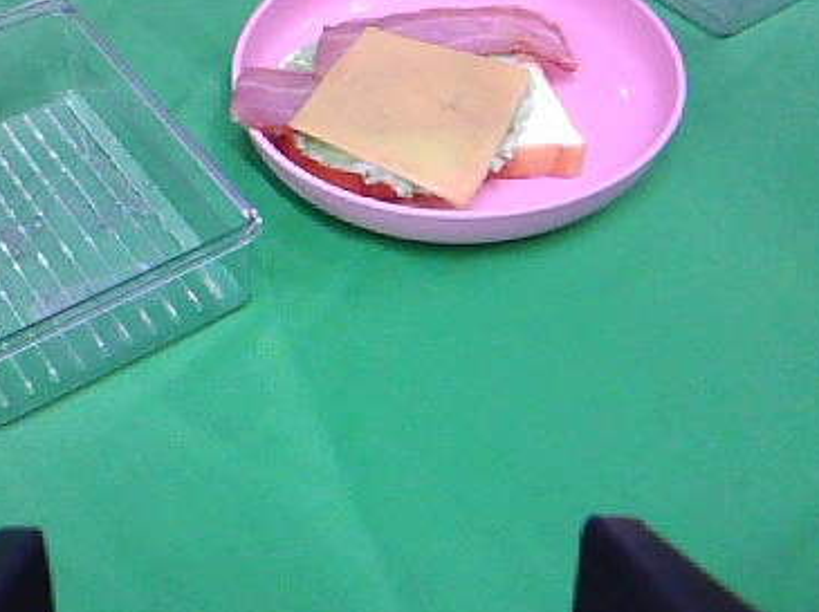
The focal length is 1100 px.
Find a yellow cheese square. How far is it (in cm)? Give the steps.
Position in the image: (425, 110)
Edge pixels: (334, 63), (500, 142)
Apparent span = √((500 − 334)² + (142 − 63)²) = 184 px
True span ≈ 8.4 cm
Depth = focal length × true span / apparent span = 1100 × 8.4 / 184 = 50.2 cm
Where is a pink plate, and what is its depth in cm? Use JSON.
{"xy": [622, 99], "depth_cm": 53.7}
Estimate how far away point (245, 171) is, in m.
0.523
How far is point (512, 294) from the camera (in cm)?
46.9
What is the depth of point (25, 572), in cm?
10.7
